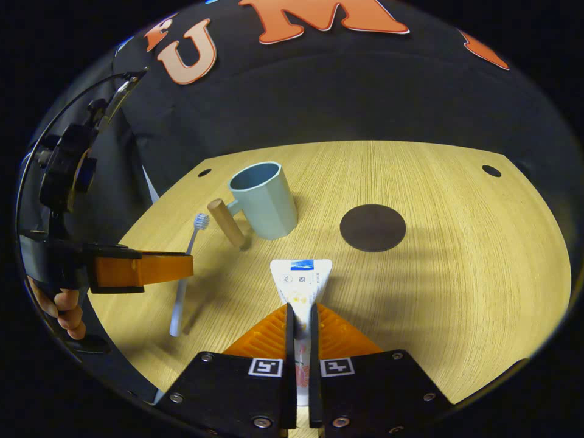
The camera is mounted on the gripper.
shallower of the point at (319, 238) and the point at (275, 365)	The point at (275, 365).
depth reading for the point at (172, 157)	685 mm.
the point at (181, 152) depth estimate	706 mm.
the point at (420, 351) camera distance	136 mm.
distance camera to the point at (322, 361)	66 mm.
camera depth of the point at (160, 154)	643 mm.
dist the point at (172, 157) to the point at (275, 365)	891 mm.
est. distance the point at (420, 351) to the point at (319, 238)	252 mm.
